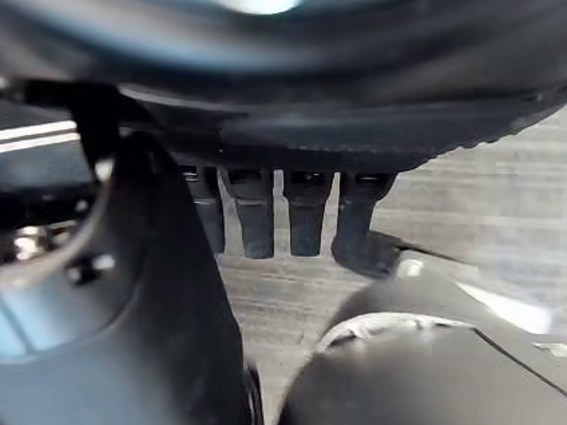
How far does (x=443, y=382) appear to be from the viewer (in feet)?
0.30

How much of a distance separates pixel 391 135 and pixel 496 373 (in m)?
0.07

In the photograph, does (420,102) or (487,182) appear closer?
(420,102)

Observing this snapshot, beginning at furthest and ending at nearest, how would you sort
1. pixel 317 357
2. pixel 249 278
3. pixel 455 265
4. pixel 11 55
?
pixel 249 278 → pixel 455 265 → pixel 317 357 → pixel 11 55

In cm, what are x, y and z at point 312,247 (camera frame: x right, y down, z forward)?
(1.3, 1.5, 17.5)

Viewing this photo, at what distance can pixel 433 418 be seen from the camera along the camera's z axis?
3.22 inches

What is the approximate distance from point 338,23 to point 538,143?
0.62 meters

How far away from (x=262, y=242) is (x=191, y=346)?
9.7cm

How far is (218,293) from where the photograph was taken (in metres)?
0.07

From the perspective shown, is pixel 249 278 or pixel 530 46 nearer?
pixel 530 46

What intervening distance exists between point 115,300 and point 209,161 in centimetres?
4.2

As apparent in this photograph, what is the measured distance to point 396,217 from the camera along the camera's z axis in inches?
24.13

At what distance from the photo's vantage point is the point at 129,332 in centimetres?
5.1

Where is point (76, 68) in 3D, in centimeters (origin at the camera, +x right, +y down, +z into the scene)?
(-2.6, -1.8, 5.2)

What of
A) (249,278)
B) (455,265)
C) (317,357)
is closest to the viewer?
(317,357)

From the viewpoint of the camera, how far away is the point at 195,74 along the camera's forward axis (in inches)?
2.15

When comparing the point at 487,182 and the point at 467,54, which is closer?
the point at 467,54

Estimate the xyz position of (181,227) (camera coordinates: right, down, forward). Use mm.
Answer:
(-16, 2, 63)

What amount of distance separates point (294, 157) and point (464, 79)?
0.04 metres

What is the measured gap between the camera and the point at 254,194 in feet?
0.41

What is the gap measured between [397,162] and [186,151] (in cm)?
4.6

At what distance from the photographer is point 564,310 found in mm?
541

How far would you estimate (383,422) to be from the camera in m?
0.08
